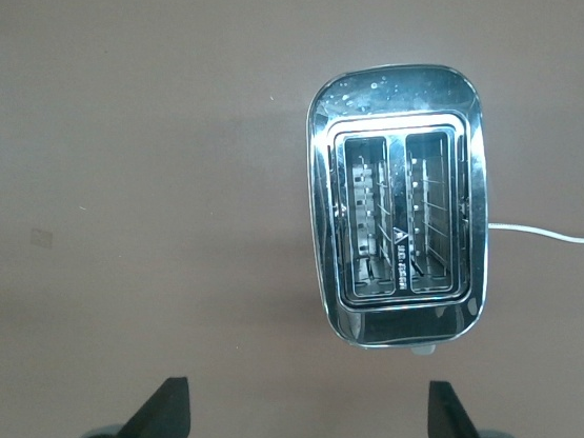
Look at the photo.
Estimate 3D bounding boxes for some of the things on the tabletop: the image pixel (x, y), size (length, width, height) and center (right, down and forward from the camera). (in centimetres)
1. silver metal toaster: [397, 174], [24.4, 15.1, 18.6], [10.3, -1.4, 43.7] cm

